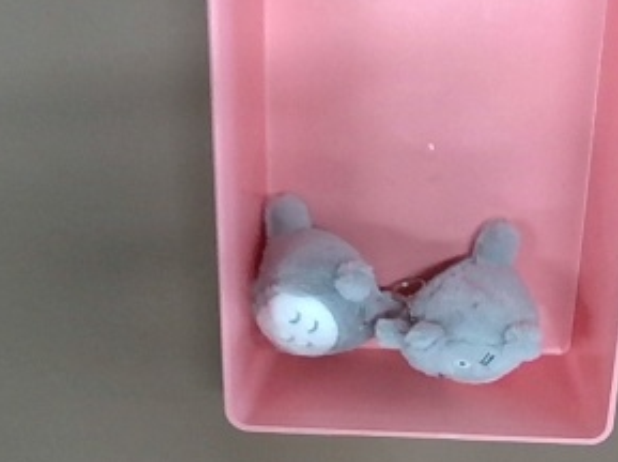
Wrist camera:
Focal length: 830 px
### Assuming the camera doesn't move, which way should the pink bin near [435, 56] be pushed sideways so it sits in the horizontal centre of the image?
left

### Is the small grey plush toy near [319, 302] too wide relative to a 60 mm gripper opening? True or false?
true

### Looking at the picture, would you say the small grey plush toy is left or right of the pink bin near [435, 56]?
left

### Relative to the small grey plush toy, is the pink bin near [435, 56] up or down in the image?
up

